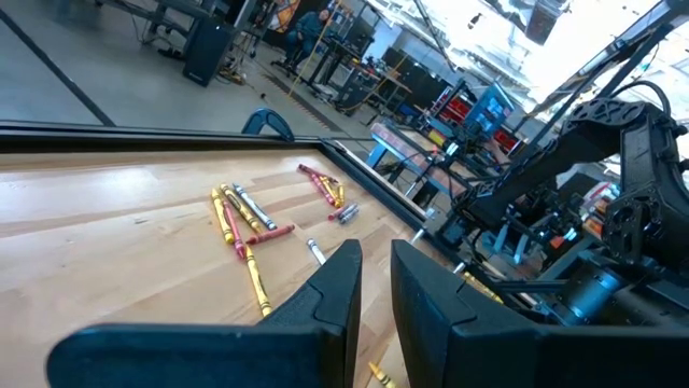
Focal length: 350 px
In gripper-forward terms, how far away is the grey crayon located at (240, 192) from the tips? about 33.7 cm
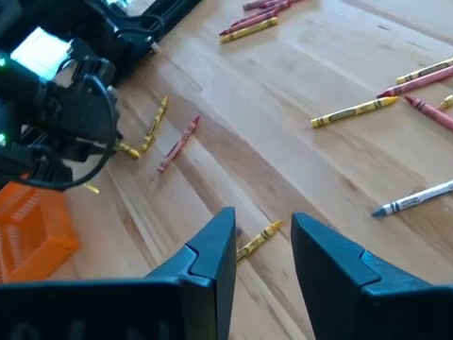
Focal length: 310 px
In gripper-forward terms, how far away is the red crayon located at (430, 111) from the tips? about 20.0 cm
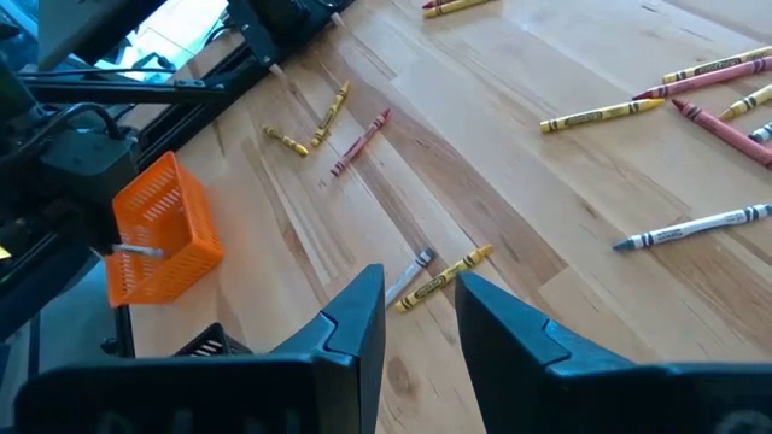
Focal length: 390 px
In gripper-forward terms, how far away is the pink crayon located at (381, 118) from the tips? about 33.2 cm
